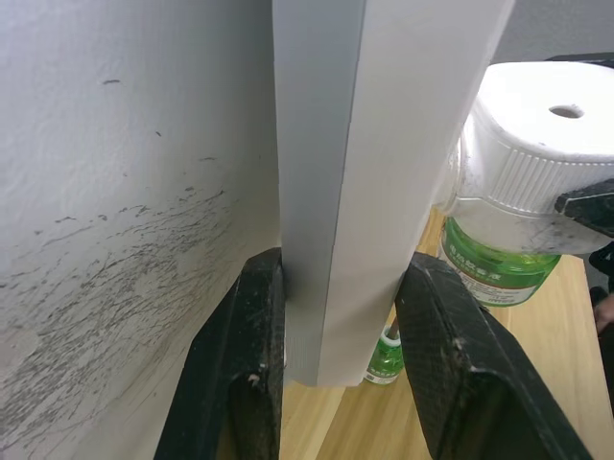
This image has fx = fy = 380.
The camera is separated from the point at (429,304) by 70 mm.
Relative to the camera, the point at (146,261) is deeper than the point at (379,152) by 30 mm.
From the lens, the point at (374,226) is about 71 mm away.
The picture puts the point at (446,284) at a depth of 73 mm.
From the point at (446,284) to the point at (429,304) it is 6 mm.
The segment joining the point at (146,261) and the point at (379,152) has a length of 62 mm.
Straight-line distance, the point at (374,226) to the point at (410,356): 29 mm.
